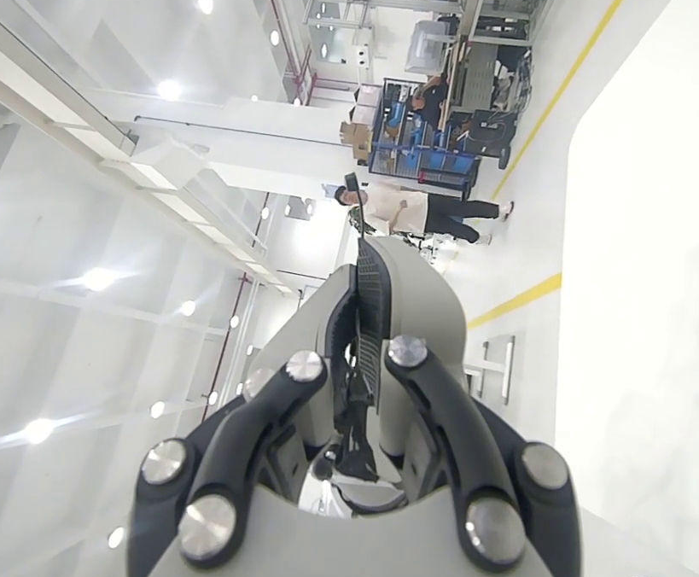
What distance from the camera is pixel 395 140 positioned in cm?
459.0

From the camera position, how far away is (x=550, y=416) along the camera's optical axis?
2.04 m

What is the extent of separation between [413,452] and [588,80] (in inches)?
111.49

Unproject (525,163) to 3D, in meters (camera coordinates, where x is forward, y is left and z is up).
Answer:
(3.085, -1.484, 1.063)

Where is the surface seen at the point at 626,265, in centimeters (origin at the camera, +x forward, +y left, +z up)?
(44.1, -32.9, 2.8)

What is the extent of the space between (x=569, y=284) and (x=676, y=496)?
12.32 inches

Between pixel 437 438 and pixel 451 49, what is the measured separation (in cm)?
442.5

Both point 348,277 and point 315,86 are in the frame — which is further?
point 315,86

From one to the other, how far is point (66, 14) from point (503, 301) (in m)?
4.40

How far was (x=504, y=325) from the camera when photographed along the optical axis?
2.96 meters

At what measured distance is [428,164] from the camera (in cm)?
469.1

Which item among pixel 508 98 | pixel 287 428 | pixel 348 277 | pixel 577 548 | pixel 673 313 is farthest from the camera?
pixel 508 98

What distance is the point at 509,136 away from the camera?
11.652ft

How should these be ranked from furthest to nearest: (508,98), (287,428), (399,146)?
(399,146), (508,98), (287,428)

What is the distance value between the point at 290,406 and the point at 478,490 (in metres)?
0.04

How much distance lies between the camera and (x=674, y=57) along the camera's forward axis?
1.349 ft

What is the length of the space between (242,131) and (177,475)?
4.83 m

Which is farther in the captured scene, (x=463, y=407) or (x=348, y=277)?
(x=348, y=277)

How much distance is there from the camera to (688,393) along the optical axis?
1.075 feet

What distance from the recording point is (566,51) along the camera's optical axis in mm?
2579

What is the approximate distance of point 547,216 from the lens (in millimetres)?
2484

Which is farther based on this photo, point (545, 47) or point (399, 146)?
point (399, 146)

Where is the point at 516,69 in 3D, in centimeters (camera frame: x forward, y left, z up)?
(351.3, -164.1, 215.2)
